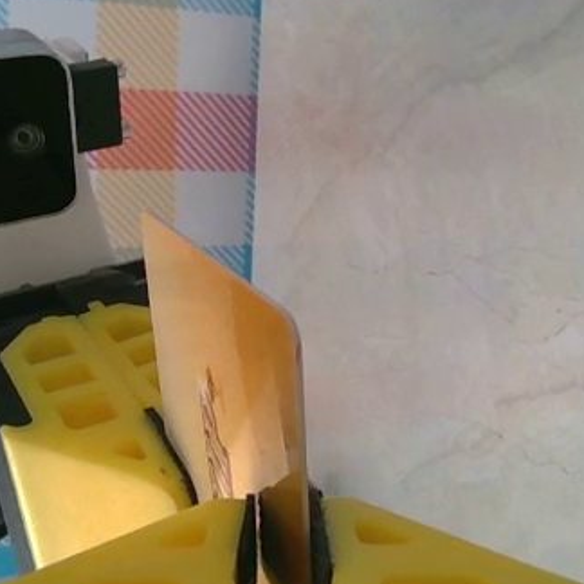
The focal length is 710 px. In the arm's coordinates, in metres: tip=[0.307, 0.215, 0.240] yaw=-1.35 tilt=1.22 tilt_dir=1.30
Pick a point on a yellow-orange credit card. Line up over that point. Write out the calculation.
Yellow-orange credit card: pixel (228, 345)
Where the gripper would land: (280, 534)
Offset right in the picture ≈ 0.000 m
Offset up in the picture ≈ 0.025 m
Picture right, in the arm's axes = (cos(yaw), sin(yaw)) = (cos(-1.35), sin(-1.35)) = (0.219, -0.976)
Picture up, in the arm's axes = (-sin(yaw), cos(yaw)) = (0.976, 0.219)
Move = offset right × picture right + offset up × picture up = 0.000 × (0.219, -0.976) + 0.025 × (0.976, 0.219) = (0.024, 0.005) m
New position = tip + move = (0.307, 0.215) + (0.024, 0.005) = (0.331, 0.220) m
Length of the move = √(0.024² + 0.005²) = 0.025 m
Lined up before moving (within 0.02 m)? 0.025 ≥ 0.02, so no
